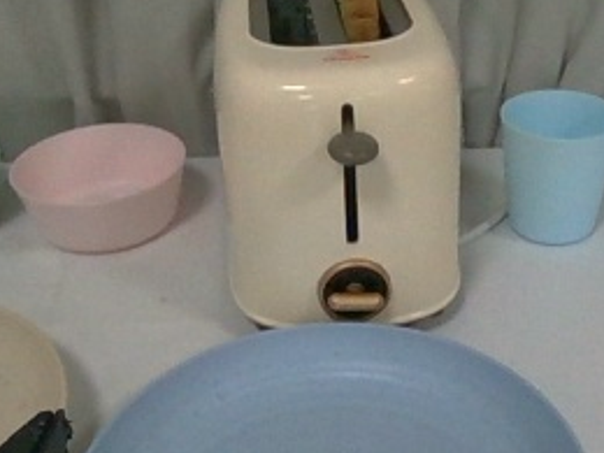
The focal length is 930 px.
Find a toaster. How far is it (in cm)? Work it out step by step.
Location: (338, 128)
Edge pixels: (219, 146), (460, 138)
Span in pixels = sqrt((460 - 219)**2 + (146 - 138)**2) = 241 px
Real span ~ 12.7 cm
Depth = focal length * real span / span in pixels = 930 * 12.7 / 241 = 49.0 cm
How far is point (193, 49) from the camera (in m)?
0.671
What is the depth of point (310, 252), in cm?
49.2
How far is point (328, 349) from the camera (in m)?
0.495
